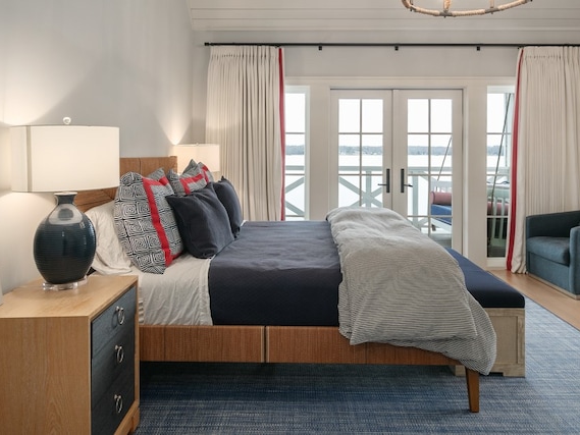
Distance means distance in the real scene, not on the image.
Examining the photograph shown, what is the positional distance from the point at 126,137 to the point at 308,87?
251 centimetres

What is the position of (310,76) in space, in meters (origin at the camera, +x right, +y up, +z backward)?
(0.21, 1.44, -5.50)

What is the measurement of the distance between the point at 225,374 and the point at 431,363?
3.49 ft

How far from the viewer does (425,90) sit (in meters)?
5.60

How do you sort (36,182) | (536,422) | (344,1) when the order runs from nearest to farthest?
(36,182) → (536,422) → (344,1)

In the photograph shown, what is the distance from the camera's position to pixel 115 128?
85.8 inches

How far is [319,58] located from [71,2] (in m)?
3.19

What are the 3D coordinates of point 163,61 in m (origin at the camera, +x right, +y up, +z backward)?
(-1.04, 1.28, -4.42)

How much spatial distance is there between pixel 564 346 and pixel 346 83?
3.28 metres

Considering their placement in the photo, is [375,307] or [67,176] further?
[375,307]

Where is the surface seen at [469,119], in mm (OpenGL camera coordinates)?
(1833, 1000, -5494)

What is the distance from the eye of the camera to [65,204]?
207cm

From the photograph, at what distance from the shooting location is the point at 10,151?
2.08 meters

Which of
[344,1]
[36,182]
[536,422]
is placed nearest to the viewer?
[36,182]

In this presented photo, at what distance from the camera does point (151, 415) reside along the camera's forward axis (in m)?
2.39

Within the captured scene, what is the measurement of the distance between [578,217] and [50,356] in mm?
5010

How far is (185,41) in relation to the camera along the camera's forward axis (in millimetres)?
5159

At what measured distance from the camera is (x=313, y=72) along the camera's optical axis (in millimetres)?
5504

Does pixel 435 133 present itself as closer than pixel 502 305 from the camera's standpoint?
No

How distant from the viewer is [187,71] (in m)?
5.26

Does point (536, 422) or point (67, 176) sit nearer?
point (67, 176)

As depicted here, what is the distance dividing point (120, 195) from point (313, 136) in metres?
3.22

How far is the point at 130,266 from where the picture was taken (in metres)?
2.62
